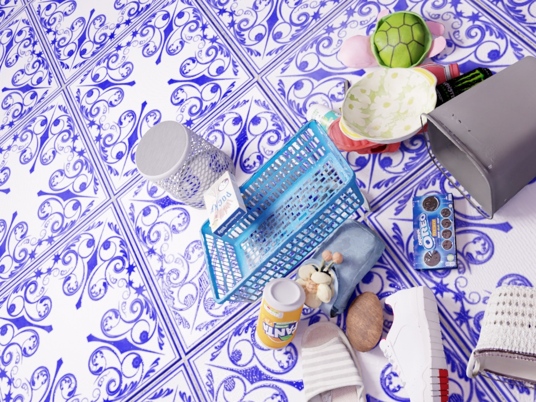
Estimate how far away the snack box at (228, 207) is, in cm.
109.7
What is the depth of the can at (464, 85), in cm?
105.4
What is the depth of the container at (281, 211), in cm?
104.5
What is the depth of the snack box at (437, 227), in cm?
99.7
